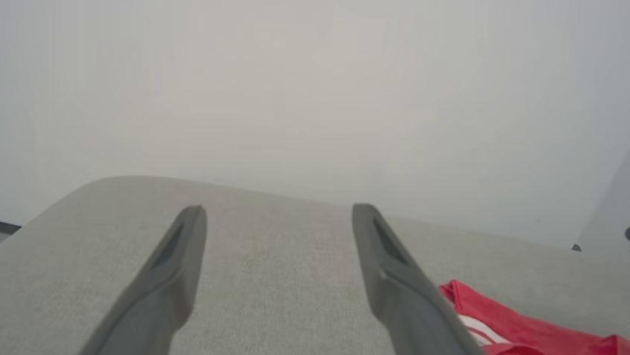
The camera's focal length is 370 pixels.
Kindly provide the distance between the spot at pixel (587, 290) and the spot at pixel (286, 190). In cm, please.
53
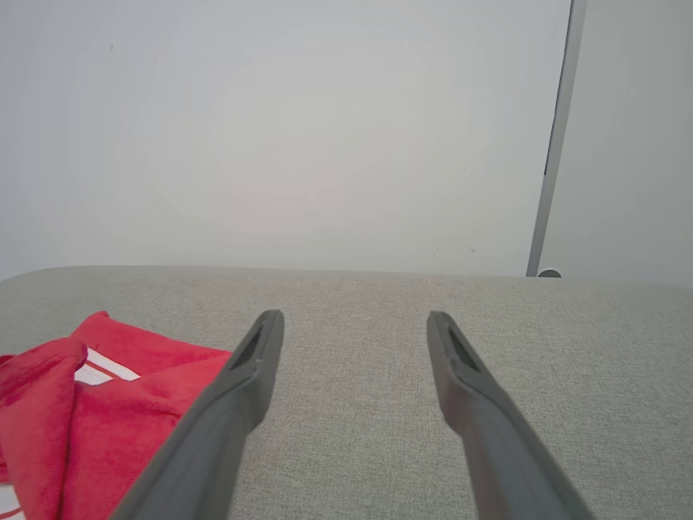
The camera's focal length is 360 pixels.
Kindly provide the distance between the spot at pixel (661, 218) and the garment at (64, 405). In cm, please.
82
